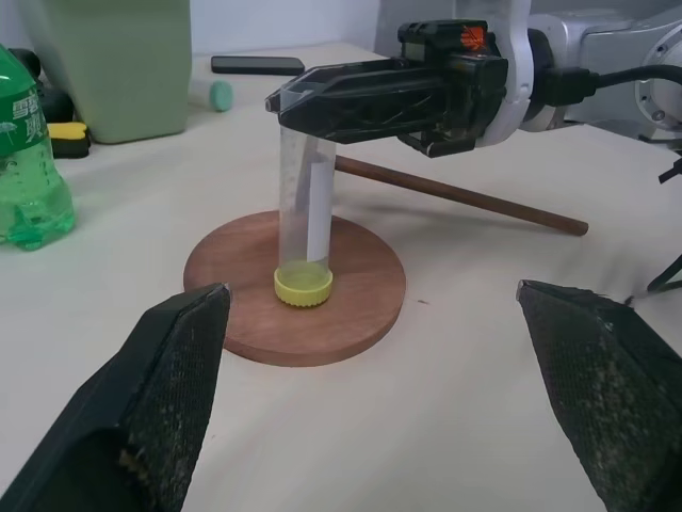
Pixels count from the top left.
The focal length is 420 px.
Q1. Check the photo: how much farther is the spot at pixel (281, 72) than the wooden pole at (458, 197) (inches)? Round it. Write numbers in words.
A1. thirteen inches

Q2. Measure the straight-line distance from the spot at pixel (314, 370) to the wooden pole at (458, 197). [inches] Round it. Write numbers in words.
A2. seven inches

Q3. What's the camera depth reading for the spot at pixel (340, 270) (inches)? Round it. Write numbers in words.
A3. eleven inches

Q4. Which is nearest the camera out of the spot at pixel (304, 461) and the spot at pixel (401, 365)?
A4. the spot at pixel (304, 461)

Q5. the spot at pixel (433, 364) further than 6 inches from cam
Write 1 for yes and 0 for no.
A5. 1

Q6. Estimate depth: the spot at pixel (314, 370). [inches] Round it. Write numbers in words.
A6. nine inches

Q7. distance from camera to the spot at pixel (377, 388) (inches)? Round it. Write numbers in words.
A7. eight inches

